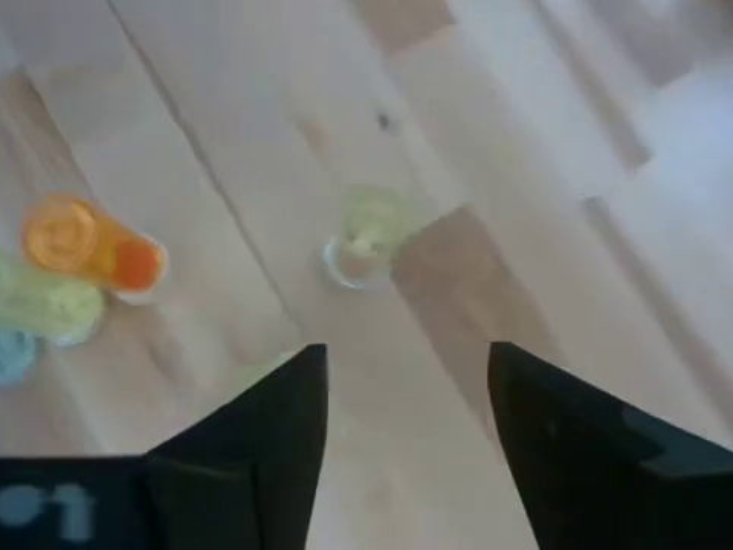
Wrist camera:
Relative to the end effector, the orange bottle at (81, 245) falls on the left.
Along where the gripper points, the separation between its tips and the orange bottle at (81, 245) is 0.04m.
